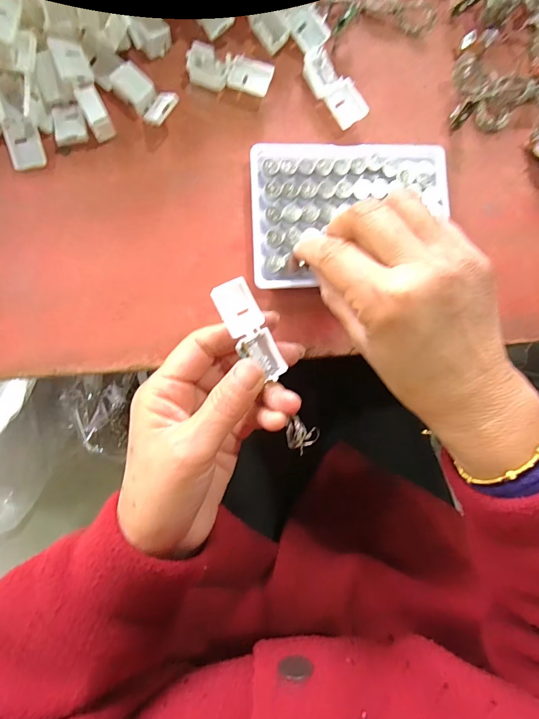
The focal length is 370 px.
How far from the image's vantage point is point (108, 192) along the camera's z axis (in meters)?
0.243

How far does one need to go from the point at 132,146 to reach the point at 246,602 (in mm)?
355

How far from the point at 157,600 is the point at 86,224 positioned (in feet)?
0.750

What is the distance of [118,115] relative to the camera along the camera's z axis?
0.244 metres

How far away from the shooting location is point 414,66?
265mm

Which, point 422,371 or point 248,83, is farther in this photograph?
point 248,83

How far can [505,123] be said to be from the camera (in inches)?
10.27

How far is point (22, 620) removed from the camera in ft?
0.609

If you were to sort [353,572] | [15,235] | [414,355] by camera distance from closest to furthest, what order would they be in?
[414,355]
[15,235]
[353,572]

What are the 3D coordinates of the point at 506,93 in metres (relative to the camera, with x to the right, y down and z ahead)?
(0.167, -0.187, 0.260)

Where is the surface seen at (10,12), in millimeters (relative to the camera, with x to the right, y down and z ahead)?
(-148, -198, 210)

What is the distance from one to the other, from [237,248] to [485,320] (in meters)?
0.152

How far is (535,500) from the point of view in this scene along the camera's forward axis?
17.6 centimetres

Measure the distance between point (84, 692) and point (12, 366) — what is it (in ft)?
0.594

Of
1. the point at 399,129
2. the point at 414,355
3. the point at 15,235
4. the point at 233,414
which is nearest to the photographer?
the point at 414,355

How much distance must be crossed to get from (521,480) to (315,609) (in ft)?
0.581

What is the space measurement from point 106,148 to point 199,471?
21.7cm

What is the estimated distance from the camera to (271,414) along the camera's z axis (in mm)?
189

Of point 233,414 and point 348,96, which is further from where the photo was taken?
point 348,96

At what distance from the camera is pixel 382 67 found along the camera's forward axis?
0.855ft

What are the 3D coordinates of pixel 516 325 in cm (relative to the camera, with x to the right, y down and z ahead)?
(16.9, -2.4, 25.2)

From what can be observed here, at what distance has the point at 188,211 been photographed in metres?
0.244

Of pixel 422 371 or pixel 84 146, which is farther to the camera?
pixel 84 146
